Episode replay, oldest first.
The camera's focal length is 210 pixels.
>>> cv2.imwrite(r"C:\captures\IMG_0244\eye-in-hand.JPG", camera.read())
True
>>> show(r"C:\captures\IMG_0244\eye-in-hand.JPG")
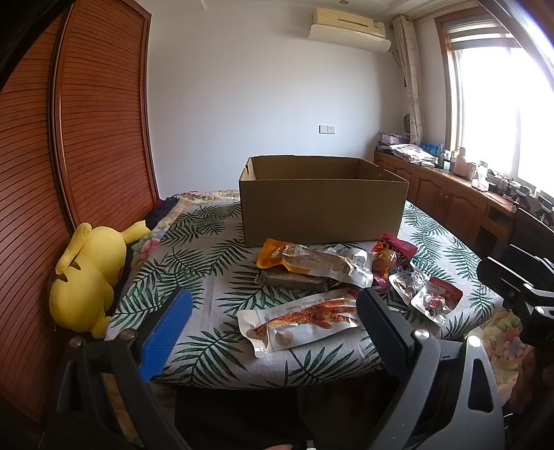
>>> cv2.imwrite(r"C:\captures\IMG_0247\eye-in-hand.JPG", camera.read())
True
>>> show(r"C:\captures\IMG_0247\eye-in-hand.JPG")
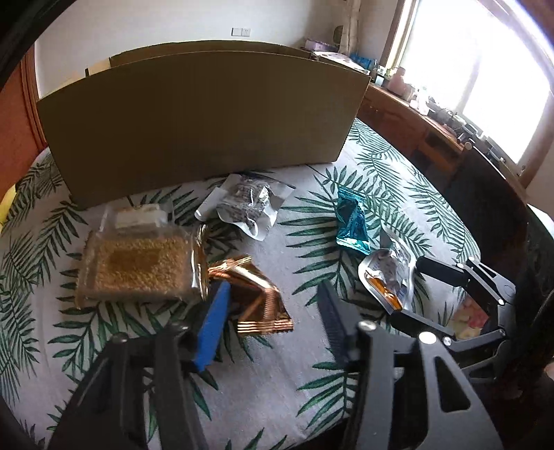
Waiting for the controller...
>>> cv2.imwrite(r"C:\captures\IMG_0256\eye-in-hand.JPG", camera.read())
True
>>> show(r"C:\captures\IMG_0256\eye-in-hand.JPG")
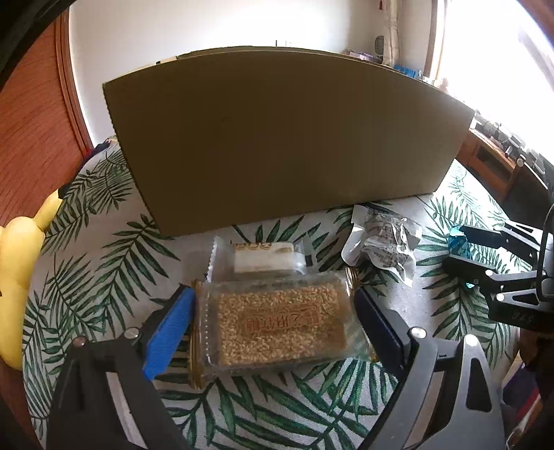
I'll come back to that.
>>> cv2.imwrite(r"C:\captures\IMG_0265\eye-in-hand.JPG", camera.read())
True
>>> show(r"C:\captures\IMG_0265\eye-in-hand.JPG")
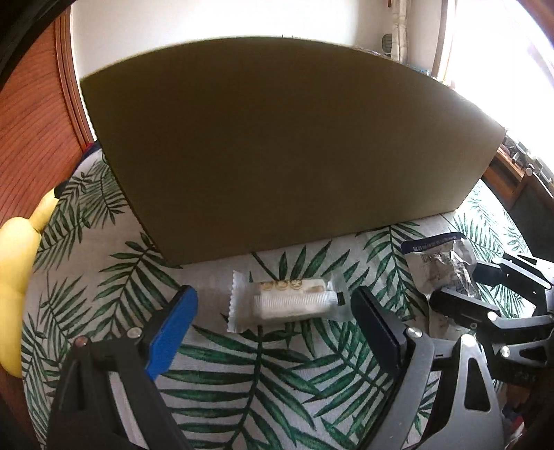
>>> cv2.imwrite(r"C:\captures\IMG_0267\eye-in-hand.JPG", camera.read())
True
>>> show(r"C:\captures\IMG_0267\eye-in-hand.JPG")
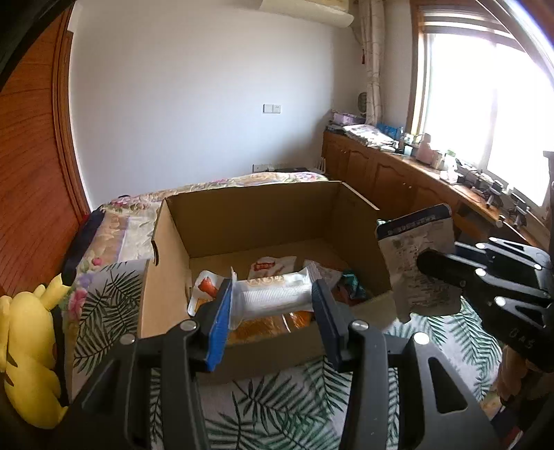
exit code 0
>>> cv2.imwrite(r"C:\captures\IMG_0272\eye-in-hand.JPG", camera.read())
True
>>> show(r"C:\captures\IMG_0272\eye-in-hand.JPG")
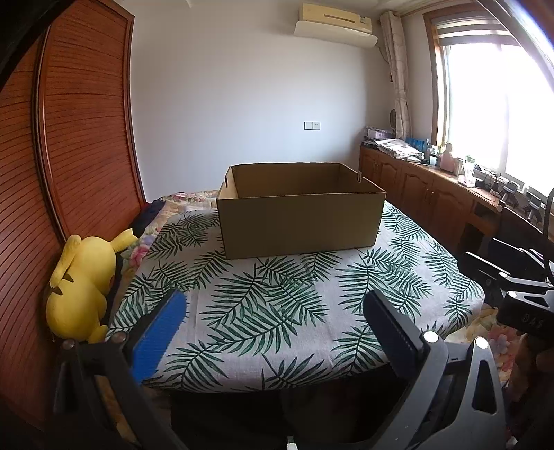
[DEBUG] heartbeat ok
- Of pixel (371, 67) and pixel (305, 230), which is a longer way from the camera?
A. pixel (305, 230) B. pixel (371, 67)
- B
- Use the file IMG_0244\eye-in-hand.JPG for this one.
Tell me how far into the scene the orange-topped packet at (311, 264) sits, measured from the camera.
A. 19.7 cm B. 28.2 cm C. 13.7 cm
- B
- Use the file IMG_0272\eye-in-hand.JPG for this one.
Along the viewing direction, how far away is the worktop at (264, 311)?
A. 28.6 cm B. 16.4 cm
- A
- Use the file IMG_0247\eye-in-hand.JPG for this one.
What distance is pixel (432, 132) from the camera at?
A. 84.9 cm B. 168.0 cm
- A
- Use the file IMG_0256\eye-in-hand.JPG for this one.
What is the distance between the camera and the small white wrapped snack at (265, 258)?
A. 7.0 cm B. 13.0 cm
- B
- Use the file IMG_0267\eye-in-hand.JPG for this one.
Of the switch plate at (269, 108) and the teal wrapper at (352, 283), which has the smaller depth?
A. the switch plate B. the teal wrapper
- B
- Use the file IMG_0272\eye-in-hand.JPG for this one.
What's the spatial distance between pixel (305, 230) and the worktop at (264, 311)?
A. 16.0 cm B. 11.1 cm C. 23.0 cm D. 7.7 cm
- A
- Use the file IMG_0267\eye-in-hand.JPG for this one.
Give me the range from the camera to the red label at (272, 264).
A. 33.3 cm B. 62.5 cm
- A
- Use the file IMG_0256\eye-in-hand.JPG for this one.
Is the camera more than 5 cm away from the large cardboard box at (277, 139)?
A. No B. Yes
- B
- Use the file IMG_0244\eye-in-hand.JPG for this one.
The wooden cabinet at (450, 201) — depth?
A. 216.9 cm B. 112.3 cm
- B
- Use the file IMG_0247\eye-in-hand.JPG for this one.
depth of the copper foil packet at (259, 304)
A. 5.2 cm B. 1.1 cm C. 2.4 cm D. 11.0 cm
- D
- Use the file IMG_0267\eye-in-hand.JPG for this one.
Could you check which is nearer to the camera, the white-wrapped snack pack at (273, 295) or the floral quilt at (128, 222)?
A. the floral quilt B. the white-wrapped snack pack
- B
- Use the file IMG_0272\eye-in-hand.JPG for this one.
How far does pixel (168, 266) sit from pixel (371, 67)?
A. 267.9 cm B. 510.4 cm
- A
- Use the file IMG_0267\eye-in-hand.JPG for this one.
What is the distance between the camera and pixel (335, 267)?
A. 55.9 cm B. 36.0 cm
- B
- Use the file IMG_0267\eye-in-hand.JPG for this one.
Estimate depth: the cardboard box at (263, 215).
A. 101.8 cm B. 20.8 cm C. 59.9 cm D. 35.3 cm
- D
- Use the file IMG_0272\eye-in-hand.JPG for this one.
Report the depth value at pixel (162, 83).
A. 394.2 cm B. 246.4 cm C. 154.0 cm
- C
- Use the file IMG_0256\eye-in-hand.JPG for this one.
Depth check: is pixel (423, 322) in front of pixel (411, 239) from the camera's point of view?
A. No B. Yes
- B
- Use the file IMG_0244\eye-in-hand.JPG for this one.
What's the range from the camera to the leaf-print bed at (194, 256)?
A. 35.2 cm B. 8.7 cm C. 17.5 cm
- A
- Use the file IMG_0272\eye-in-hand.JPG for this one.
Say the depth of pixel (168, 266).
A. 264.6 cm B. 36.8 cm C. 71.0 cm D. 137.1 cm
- B
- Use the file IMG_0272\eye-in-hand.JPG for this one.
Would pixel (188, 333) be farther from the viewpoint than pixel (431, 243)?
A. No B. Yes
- A
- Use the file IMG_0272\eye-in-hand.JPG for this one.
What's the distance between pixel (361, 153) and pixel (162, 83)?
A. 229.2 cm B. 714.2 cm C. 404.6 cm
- A
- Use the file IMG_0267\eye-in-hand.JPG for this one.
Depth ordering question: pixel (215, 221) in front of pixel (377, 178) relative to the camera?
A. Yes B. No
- A
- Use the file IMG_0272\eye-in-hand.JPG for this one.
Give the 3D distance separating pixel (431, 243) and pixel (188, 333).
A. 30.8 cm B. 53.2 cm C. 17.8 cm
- B
